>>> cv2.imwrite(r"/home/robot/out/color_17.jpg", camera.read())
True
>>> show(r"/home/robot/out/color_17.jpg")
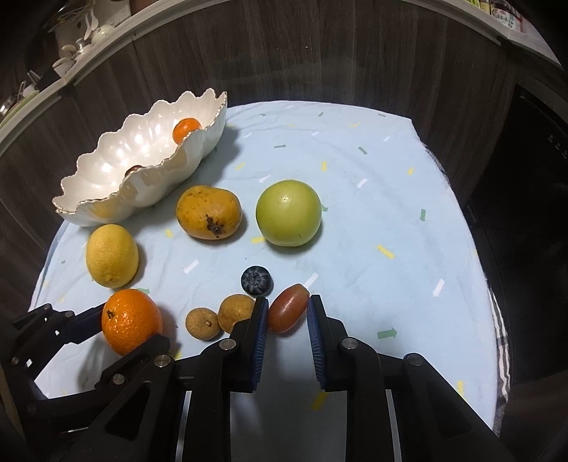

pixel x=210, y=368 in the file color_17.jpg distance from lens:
6.3 cm
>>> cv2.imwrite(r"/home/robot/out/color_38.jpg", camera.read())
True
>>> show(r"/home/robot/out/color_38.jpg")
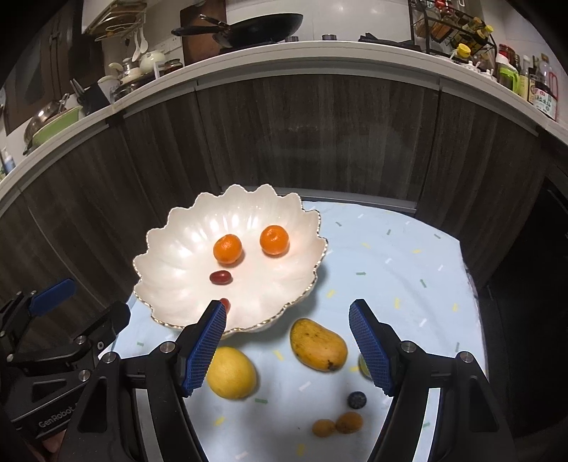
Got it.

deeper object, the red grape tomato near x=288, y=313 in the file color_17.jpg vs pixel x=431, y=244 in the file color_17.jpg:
pixel x=431, y=244 in the file color_17.jpg
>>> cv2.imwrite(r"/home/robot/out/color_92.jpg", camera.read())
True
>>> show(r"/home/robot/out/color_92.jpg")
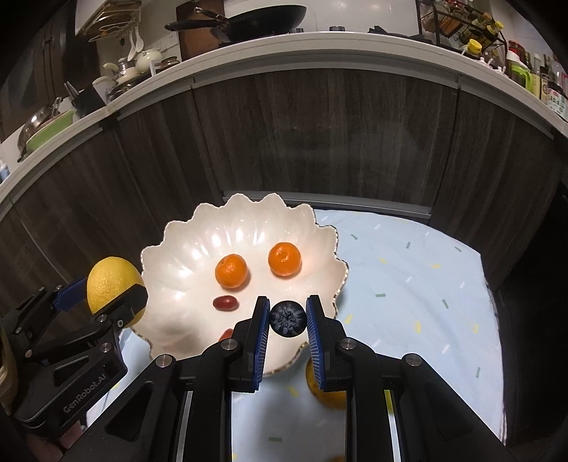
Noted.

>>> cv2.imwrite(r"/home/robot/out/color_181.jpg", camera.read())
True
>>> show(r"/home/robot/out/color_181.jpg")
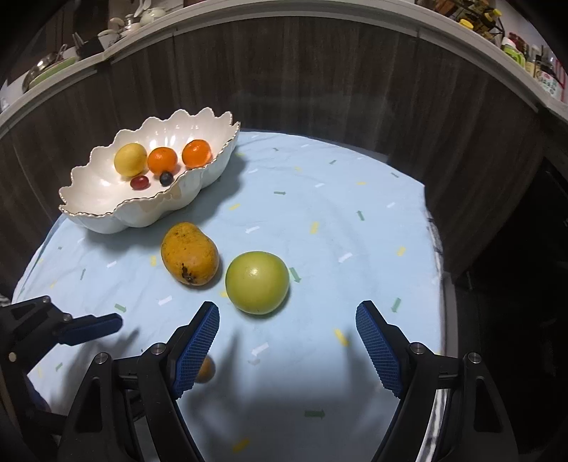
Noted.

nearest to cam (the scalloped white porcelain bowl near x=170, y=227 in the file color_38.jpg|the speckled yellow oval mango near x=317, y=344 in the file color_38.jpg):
the speckled yellow oval mango
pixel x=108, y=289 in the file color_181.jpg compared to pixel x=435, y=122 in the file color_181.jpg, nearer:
pixel x=108, y=289 in the file color_181.jpg
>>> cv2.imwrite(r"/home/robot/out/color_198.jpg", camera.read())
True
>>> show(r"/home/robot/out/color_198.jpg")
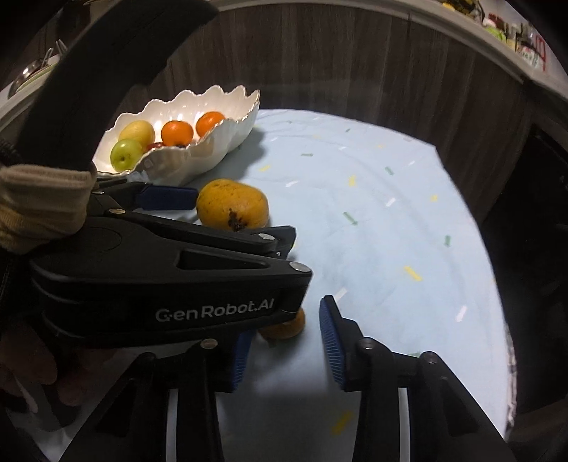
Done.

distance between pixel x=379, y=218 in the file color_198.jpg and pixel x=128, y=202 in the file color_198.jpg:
18.9 cm
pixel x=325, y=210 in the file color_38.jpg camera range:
41.8 cm
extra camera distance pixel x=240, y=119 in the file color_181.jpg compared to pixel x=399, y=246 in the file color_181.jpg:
28.9 cm
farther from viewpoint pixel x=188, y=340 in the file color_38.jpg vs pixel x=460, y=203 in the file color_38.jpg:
pixel x=460, y=203 in the file color_38.jpg
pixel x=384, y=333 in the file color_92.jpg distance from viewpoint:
23.2 cm
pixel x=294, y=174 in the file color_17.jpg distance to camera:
21.5 cm
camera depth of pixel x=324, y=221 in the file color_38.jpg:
39.8 cm
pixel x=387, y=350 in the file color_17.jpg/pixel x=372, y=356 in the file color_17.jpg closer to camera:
pixel x=372, y=356 in the file color_17.jpg
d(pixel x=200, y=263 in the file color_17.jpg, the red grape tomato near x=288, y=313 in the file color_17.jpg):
9.1 cm
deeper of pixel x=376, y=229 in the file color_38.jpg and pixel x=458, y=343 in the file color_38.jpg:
pixel x=376, y=229 in the file color_38.jpg
